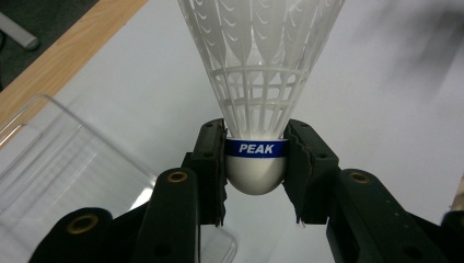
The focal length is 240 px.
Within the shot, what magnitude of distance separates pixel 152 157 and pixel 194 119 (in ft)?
0.234

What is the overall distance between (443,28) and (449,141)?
17.6 centimetres

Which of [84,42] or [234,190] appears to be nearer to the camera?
[234,190]

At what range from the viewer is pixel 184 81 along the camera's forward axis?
332 mm

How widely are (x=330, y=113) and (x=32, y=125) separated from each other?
1.300ft

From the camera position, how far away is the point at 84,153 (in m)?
0.301

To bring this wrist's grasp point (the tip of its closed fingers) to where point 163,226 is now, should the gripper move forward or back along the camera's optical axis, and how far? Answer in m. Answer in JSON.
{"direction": "back", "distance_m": 0.061}

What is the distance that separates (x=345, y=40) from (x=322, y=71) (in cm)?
6.7

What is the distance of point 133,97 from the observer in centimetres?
32.5

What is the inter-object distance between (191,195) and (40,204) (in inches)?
12.43

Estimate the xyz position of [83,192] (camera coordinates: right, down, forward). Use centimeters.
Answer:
(-17.9, 7.3, 28.4)

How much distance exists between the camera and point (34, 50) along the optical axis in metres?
1.147

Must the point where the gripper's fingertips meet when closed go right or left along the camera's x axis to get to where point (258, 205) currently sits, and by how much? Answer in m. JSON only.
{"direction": "right", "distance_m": 0.021}

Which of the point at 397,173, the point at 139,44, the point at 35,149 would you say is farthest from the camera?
the point at 139,44

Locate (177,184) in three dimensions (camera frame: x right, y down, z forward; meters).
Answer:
(-0.016, 0.015, 0.068)

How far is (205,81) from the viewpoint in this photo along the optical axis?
33.1 cm

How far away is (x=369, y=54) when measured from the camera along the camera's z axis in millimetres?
338

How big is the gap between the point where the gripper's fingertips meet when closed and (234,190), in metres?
0.179

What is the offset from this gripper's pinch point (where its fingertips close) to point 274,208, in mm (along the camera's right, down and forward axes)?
(39, 81, 159)

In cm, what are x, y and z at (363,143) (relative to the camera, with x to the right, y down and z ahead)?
(16.5, 1.4, 29.6)

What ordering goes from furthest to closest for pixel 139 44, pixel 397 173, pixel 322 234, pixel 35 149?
pixel 139 44, pixel 35 149, pixel 397 173, pixel 322 234

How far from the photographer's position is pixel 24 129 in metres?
0.315

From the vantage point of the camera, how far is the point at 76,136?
308 millimetres

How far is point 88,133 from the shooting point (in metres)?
0.309

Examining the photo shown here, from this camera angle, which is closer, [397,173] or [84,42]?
[397,173]

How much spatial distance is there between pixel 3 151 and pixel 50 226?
0.404 ft
